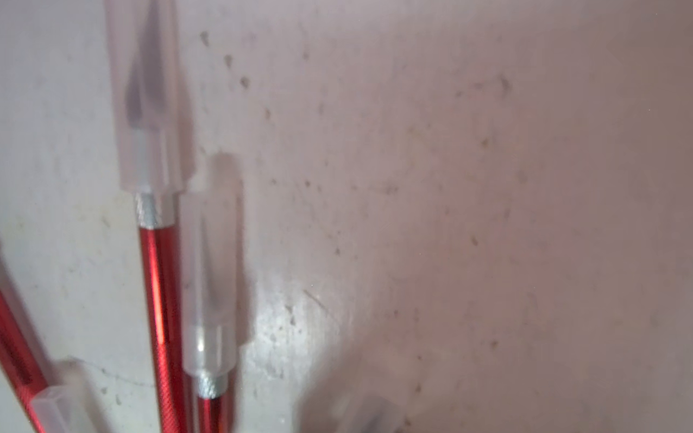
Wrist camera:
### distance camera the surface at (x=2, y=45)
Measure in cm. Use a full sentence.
From the lens, the surface at (x=2, y=45) is about 8.7 cm away.

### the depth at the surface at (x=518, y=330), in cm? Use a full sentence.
The z-distance from the camera to the surface at (x=518, y=330) is 8.0 cm.

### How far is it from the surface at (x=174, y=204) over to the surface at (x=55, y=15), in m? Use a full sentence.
Going straight from the surface at (x=174, y=204) to the surface at (x=55, y=15) covers 0.045 m.

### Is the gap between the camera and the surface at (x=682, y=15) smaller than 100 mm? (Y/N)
Y

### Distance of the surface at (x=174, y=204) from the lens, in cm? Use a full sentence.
The distance from the camera to the surface at (x=174, y=204) is 8.5 cm.

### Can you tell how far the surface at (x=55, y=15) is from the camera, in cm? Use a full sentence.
The surface at (x=55, y=15) has a depth from the camera of 8.3 cm.

